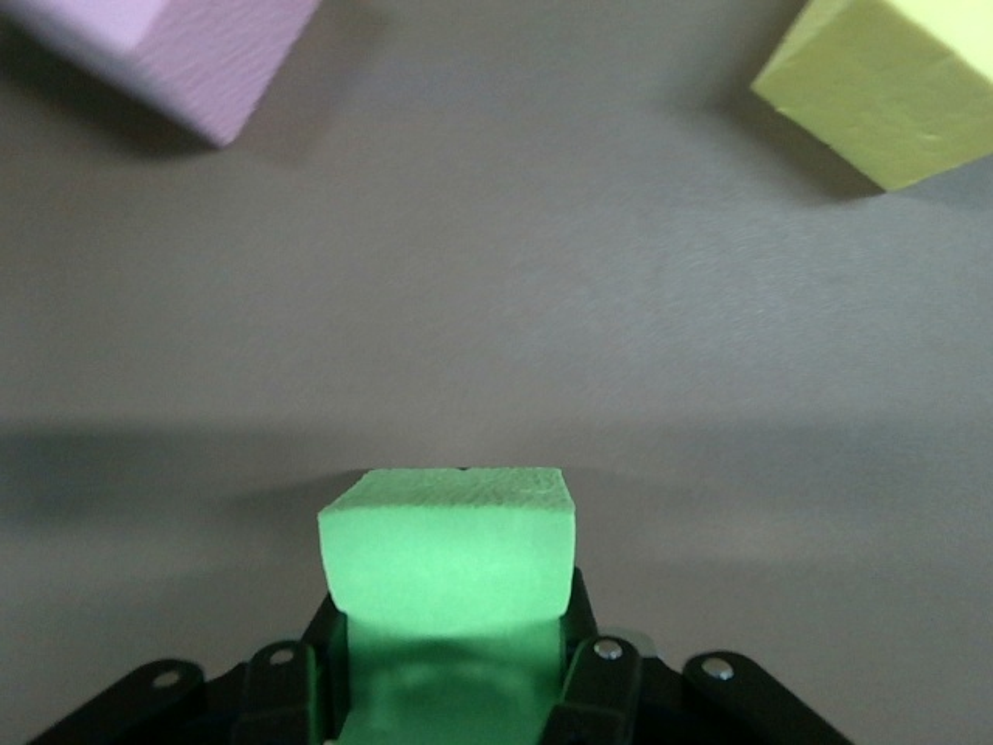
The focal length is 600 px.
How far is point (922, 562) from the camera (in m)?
0.219
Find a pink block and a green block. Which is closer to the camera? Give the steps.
Pink block: at (197, 58), depth ≈ 15.8 cm
Green block: at (436, 551), depth ≈ 13.1 cm
Compare the depths: 13.1 < 15.8
Closer: green block
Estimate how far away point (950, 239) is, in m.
0.218
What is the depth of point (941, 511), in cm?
21.9
